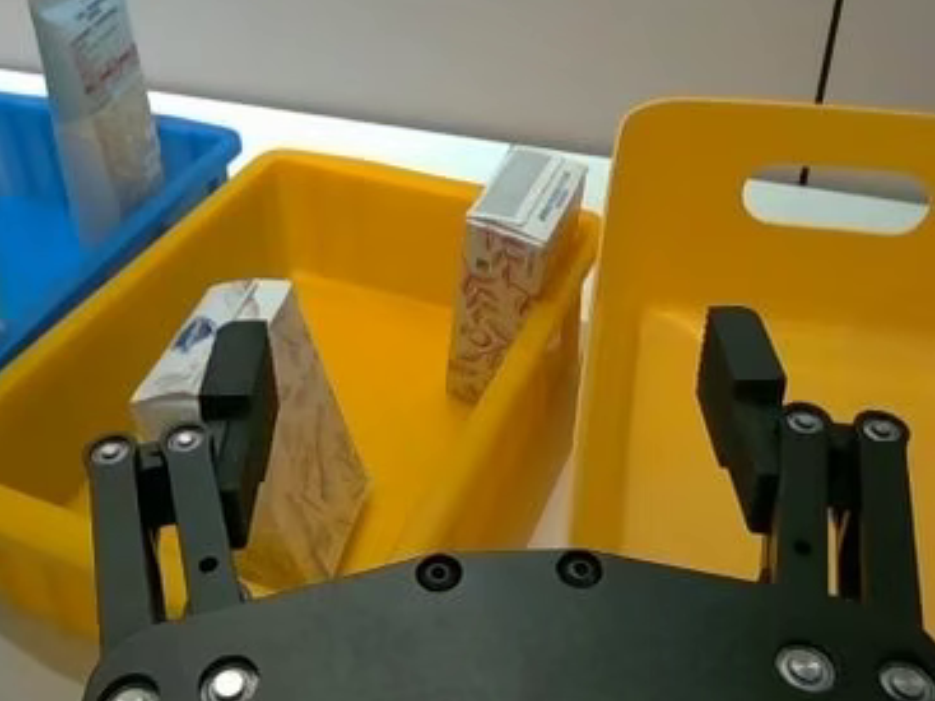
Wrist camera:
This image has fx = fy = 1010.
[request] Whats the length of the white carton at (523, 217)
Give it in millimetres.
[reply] 96 millimetres.
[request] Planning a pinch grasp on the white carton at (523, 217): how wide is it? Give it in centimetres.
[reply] 3.3 centimetres.
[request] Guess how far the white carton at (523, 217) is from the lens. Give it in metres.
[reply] 0.389 metres.
